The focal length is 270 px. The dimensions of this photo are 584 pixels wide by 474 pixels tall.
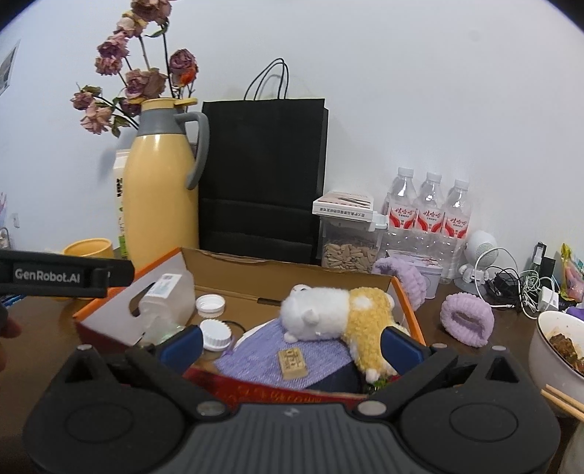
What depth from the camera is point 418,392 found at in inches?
2.29

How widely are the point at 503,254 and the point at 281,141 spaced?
0.567m

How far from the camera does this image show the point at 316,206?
441 mm

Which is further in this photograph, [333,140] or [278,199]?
[333,140]

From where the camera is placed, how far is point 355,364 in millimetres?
245

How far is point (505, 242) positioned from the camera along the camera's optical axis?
51.7cm

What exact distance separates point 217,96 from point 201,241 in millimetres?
351

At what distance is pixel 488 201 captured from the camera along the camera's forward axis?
1.665 ft

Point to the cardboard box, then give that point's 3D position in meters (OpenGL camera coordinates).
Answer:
[255, 272], at (-0.053, -0.052, -0.398)

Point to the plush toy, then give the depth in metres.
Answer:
[340, 311], 0.259 metres

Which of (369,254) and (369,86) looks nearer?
(369,254)

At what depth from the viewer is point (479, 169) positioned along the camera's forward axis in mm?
496

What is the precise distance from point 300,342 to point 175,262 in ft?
0.766

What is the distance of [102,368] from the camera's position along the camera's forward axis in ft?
0.200

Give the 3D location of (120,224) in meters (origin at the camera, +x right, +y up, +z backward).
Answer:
(-0.373, 0.035, -0.514)

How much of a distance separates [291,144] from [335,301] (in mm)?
311

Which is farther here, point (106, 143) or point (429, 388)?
point (106, 143)

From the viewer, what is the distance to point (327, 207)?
0.438 metres

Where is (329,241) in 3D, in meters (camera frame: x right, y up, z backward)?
(0.067, -0.008, -0.488)
